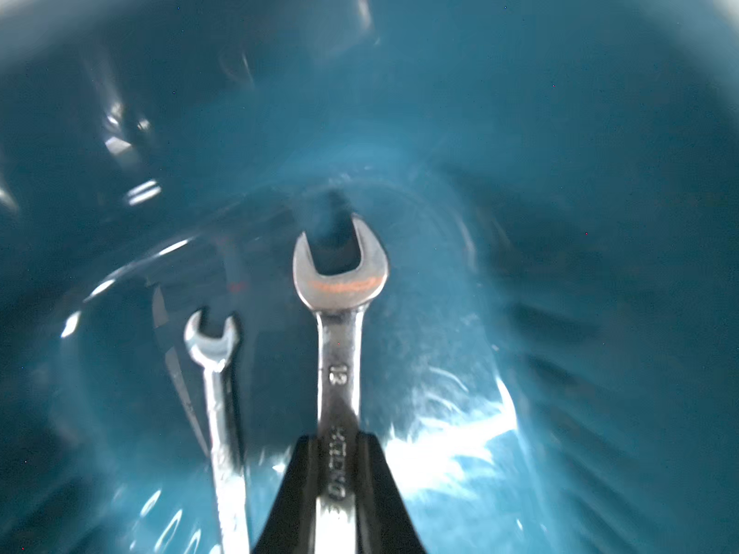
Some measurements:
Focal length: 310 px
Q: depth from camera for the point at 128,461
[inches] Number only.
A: 3.8
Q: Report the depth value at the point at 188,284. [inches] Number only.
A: 3.6
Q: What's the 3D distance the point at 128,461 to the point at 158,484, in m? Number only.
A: 0.012
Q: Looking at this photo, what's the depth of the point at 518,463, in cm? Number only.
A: 11.3
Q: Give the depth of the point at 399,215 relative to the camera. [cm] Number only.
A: 9.2
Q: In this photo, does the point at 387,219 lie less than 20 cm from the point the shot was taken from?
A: Yes.
